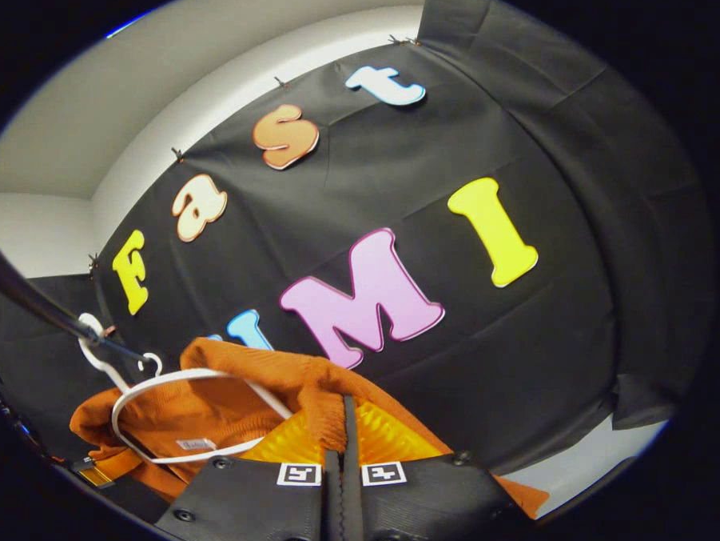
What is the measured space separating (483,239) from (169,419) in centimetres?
70.0

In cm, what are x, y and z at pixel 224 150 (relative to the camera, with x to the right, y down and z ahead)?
(-45.7, -47.9, 70.1)

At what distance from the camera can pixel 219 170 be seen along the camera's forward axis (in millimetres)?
696

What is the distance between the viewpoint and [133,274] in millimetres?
712

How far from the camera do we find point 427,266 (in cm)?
60.4

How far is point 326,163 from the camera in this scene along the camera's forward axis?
650 mm

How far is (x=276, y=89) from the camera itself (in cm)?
70.1

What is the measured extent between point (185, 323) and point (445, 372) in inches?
31.52

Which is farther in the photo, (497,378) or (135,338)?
(135,338)

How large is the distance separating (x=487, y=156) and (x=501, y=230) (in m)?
0.248

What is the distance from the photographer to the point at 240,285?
66.0 centimetres

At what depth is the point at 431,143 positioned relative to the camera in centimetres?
61.8

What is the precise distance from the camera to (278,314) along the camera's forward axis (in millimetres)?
640

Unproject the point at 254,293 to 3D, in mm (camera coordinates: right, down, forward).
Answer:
(-287, 70, 653)

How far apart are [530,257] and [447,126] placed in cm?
47.8

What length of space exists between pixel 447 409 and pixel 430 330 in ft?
0.910

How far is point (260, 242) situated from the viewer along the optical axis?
0.660m

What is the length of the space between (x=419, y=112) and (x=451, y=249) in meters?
0.488

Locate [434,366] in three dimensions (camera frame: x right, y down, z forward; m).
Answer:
(0.194, 0.275, 0.591)
